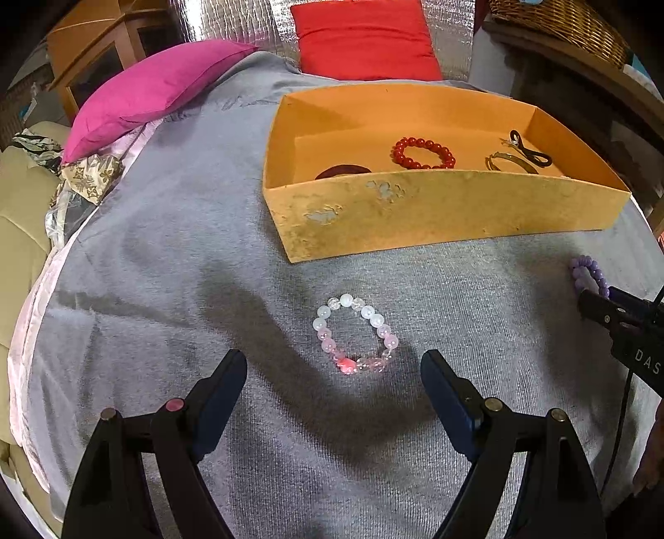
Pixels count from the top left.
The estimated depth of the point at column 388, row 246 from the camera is 16.3cm.
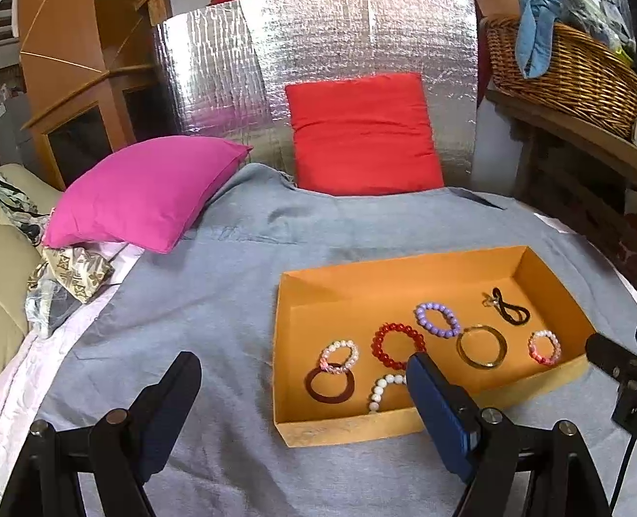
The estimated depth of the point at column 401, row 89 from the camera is 74.2cm.
